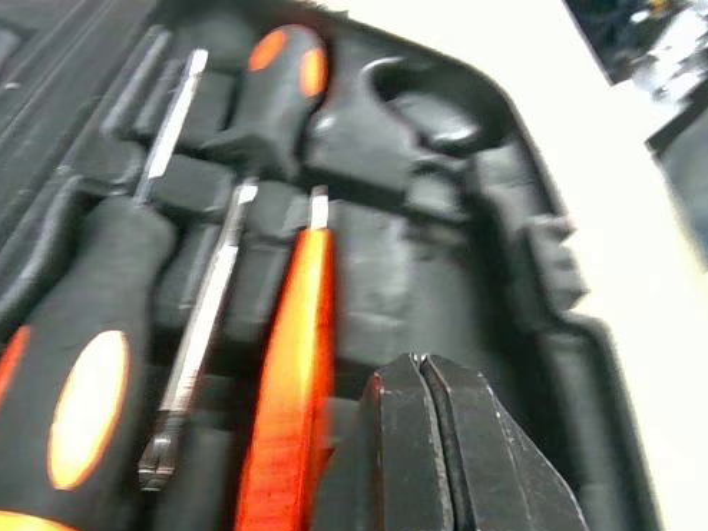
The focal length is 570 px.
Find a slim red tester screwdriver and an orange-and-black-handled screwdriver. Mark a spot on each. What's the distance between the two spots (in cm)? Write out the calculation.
Slim red tester screwdriver: at (280, 430), depth ≈ 10.1 cm
Orange-and-black-handled screwdriver: at (46, 430), depth ≈ 8.6 cm
Gap across the image ≈ 3.4 cm
Depth gap = 10.1 - 8.6 = 1.5 cm
Straight-line distance = √(gap across the image² + depth gap²) = √(3.4² + 1.5²) = 3.7 cm
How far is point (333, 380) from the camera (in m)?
0.125
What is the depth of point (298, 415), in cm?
10.3
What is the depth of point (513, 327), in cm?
15.3
